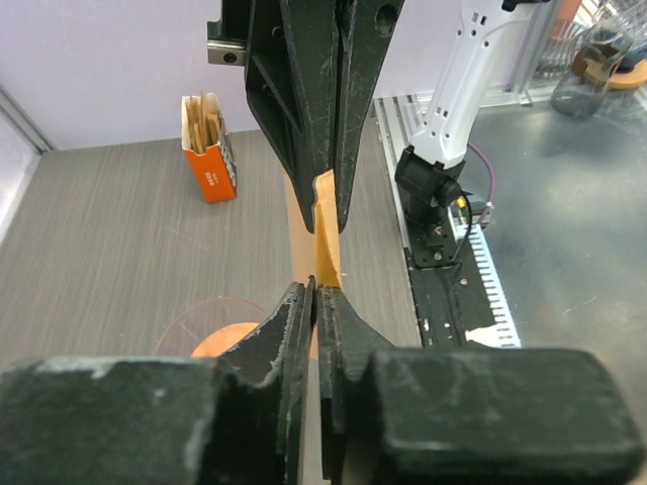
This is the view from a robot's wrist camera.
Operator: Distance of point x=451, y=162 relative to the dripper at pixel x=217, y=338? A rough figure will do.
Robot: approx. 357 mm
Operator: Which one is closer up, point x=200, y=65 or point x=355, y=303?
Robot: point x=355, y=303
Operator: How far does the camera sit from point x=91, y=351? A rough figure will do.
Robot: approx. 578 mm
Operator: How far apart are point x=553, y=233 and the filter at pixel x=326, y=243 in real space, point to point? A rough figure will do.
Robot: approx. 604 mm
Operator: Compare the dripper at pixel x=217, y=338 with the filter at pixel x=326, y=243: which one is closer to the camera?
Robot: the filter
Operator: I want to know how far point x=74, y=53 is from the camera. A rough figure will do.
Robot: approx. 706 mm
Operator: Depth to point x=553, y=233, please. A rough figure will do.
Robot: approx. 620 mm
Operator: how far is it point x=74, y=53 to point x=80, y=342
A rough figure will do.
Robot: approx. 512 mm
